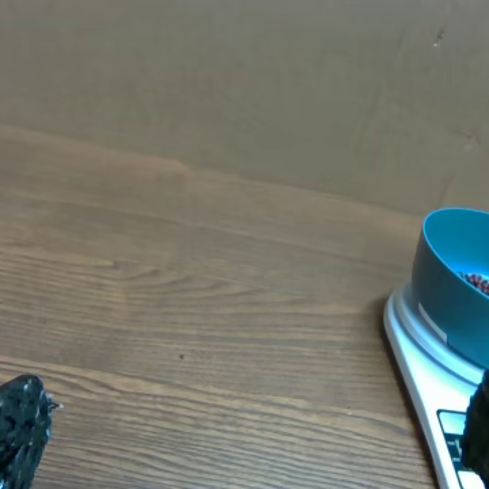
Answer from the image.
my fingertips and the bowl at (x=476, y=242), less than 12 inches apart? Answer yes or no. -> no
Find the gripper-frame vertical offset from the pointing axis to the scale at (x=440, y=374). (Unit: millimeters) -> down by 158 millimeters
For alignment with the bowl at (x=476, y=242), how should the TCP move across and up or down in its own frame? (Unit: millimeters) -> right by 199 millimeters, down by 107 millimeters
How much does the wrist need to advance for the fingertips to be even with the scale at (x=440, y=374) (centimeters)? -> ~18.2 centimeters
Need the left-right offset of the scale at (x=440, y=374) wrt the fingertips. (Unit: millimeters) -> right by 132 millimeters
